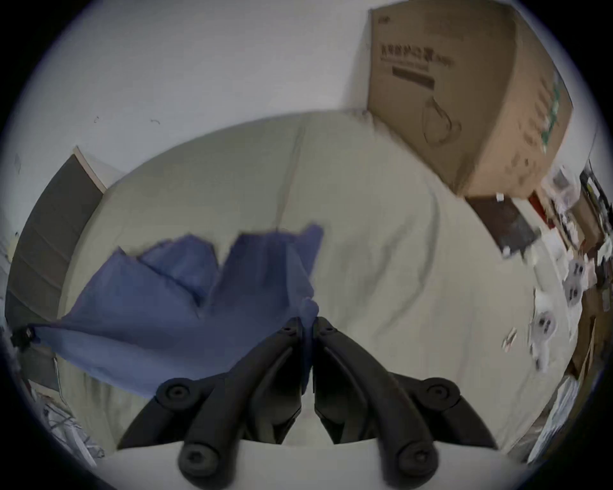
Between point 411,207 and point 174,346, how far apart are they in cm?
43.6

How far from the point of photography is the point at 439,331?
0.566 feet

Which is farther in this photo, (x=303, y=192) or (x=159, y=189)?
(x=159, y=189)

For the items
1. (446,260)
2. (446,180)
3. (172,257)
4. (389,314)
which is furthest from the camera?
(446,180)

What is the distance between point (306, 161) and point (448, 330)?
1.316 feet

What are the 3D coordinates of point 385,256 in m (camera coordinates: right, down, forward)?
(0.109, 0.016, 0.236)

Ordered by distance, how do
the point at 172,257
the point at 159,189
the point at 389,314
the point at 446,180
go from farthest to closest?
the point at 159,189, the point at 446,180, the point at 172,257, the point at 389,314

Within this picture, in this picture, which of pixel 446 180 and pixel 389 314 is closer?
pixel 389 314

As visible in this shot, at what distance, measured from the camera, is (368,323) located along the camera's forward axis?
192mm

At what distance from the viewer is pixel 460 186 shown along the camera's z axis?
0.291 m

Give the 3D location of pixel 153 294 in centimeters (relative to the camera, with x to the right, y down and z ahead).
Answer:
(-25.2, 8.1, 22.1)

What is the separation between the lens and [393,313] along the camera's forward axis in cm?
19.4

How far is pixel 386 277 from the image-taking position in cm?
22.0

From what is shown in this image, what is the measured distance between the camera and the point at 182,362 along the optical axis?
0.171m

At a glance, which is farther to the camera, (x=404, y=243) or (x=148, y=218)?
(x=148, y=218)

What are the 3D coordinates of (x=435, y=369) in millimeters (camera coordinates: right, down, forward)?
(155, 150, 148)

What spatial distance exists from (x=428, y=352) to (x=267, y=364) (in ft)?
0.676

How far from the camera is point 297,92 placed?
0.547 meters

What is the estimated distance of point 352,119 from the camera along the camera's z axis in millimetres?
517

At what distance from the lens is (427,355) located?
0.160m

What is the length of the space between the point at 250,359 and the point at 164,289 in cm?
25.6

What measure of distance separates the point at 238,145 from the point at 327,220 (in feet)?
1.274

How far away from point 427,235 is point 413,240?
32mm
